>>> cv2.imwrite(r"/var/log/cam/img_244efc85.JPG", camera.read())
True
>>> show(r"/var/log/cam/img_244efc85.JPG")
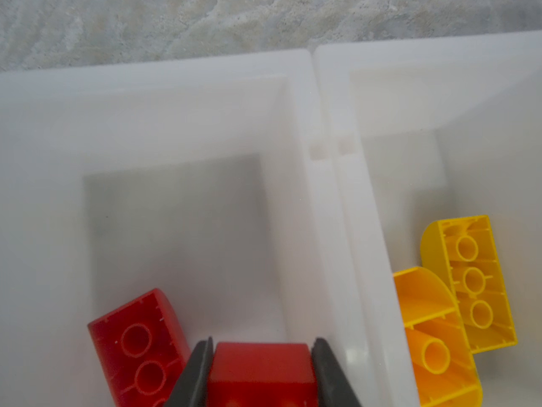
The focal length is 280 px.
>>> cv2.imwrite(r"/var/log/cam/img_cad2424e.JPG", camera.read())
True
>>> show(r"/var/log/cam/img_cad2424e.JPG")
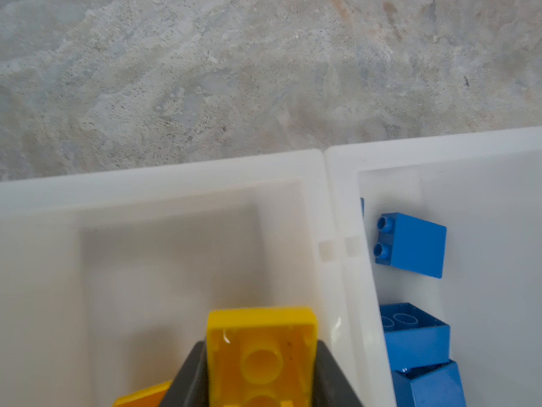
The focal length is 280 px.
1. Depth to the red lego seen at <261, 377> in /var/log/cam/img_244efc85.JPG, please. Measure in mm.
It's about 79 mm away.
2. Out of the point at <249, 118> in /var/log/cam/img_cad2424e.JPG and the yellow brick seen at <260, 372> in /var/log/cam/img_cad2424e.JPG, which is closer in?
the yellow brick seen at <260, 372> in /var/log/cam/img_cad2424e.JPG
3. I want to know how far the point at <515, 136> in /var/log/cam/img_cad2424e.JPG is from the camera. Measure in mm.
It's 130 mm away.
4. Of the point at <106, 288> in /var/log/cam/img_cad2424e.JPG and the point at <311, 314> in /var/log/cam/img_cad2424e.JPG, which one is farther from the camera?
The point at <106, 288> in /var/log/cam/img_cad2424e.JPG is the farther one.
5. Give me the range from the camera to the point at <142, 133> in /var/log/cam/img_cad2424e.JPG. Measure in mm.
The camera is 164 mm from the point at <142, 133> in /var/log/cam/img_cad2424e.JPG.
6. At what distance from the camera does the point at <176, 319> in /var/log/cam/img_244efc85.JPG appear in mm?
About 144 mm.
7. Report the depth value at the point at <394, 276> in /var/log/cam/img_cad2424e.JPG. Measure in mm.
The point at <394, 276> in /var/log/cam/img_cad2424e.JPG sits about 199 mm away.
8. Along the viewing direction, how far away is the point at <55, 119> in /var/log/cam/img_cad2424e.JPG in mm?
Estimated at 153 mm.
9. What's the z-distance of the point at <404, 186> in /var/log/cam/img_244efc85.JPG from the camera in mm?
It's 184 mm away.
